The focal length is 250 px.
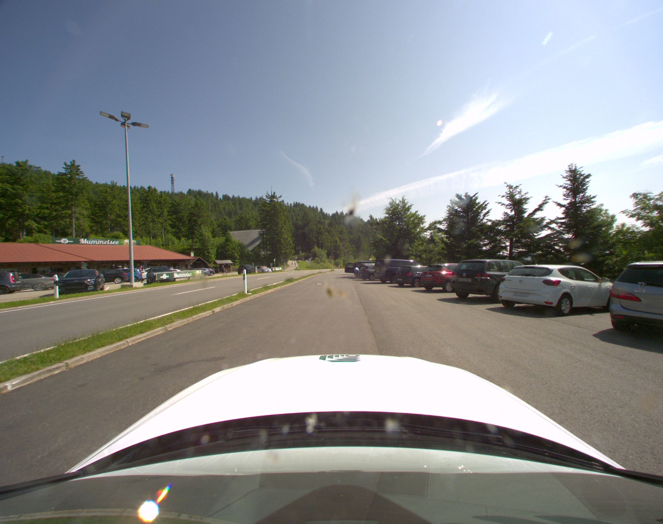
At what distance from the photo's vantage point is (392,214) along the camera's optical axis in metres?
29.1

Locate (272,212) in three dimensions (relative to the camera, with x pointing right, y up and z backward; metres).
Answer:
(-18.12, 13.63, -70.81)

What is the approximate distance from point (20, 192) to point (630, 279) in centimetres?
8566

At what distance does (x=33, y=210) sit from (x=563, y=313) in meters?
86.2

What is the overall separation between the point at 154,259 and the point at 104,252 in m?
7.09

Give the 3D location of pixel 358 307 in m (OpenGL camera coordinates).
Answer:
(0.76, -1.57, -8.41)

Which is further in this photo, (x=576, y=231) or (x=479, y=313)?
(x=576, y=231)

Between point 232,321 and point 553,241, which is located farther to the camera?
point 553,241

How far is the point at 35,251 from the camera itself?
119 ft

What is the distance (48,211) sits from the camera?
203 ft

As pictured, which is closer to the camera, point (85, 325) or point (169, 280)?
point (85, 325)

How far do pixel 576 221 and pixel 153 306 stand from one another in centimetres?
2496

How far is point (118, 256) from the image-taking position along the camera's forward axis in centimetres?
4224

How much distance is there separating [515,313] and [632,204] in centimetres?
843

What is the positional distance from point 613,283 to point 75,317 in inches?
560

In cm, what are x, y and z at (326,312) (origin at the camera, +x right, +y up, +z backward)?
(-29, -156, -762)

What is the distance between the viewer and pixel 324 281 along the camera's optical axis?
21833 mm

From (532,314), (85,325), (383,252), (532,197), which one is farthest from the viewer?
(383,252)

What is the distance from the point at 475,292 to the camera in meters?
9.88

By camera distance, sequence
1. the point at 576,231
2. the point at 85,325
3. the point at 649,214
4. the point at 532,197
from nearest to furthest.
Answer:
the point at 85,325 < the point at 649,214 < the point at 576,231 < the point at 532,197

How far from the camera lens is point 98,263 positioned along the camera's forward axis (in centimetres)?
3988

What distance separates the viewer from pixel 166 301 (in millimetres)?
10409

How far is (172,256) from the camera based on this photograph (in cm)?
4828
